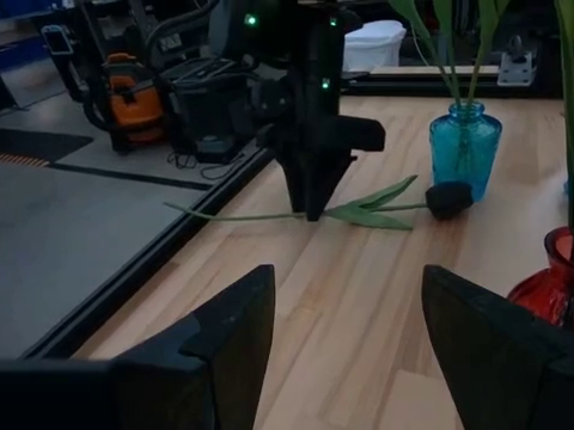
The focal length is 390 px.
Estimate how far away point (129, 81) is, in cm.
257.0
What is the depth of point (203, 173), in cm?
232.0
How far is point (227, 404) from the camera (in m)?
0.066
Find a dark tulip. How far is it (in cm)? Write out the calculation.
Location: (450, 198)
Edges: (427, 206), (471, 192)
Size in pixels = √((471 - 427)² + (206 - 192)²) = 46 px
Actual size ≈ 4.6 cm
Depth = focal length × actual size / size in pixels = 390 × 4.6 / 46 = 39.0 cm
